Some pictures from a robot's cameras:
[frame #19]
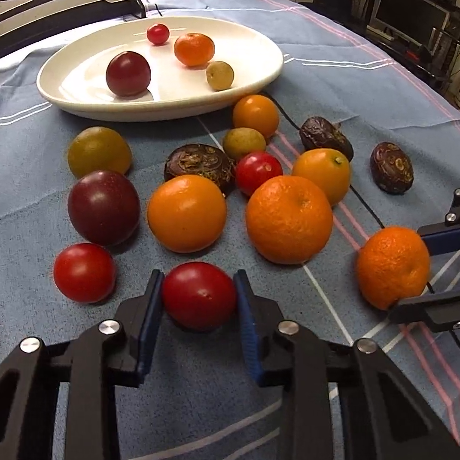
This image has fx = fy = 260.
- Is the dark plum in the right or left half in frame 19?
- left
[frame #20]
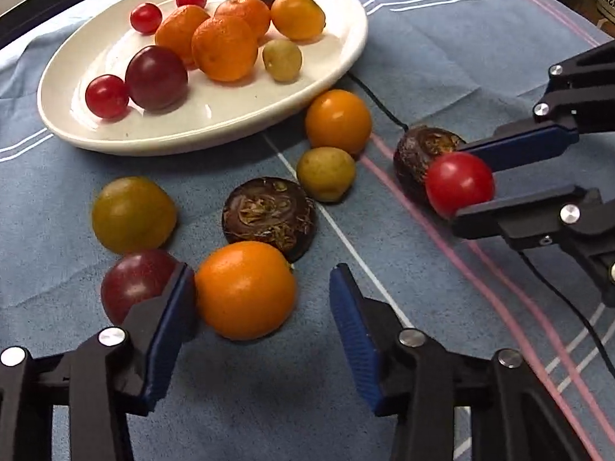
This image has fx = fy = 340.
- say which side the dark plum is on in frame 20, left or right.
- left
